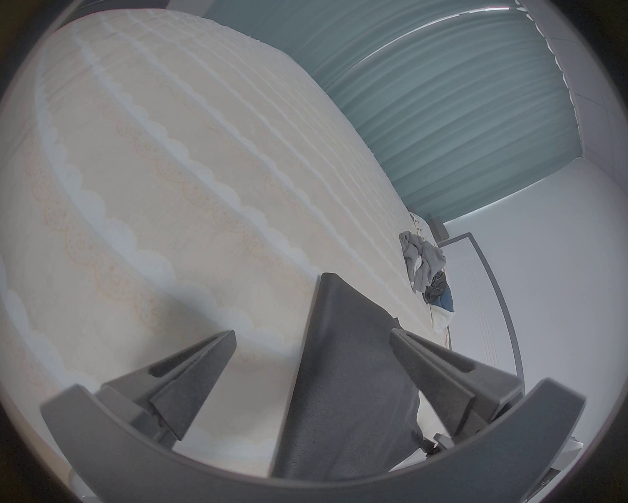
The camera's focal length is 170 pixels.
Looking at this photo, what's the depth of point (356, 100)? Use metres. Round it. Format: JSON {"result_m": 1.02}
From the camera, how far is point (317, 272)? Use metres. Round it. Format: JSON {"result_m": 0.17}
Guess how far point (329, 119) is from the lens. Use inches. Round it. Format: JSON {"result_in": 20}
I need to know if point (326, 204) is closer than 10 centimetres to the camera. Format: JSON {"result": false}
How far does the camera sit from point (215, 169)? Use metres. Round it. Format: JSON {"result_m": 0.12}
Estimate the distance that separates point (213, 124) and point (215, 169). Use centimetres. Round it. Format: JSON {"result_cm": 6}
